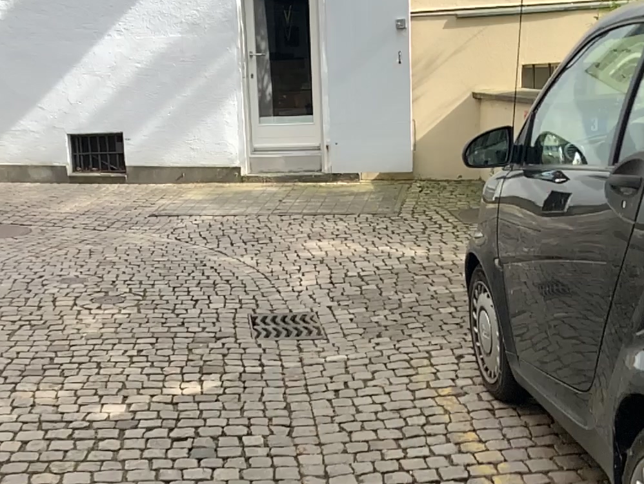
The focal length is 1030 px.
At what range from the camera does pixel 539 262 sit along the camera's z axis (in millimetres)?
3305

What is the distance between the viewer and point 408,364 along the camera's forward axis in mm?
4899

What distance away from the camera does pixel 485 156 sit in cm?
362

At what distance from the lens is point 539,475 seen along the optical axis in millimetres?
3527

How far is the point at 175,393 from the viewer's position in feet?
14.8

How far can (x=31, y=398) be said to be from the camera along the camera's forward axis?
441cm

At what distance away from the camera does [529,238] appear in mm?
3333

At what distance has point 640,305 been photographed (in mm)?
2694
